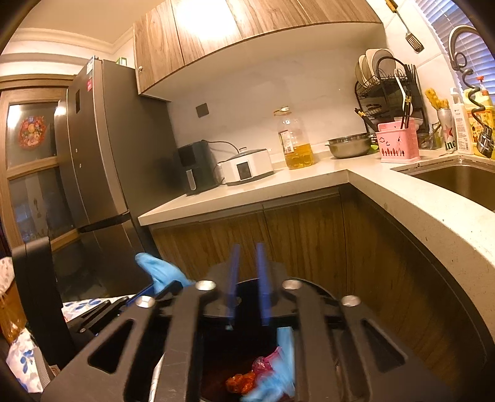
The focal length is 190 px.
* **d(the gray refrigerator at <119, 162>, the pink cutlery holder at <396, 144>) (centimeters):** 118.2
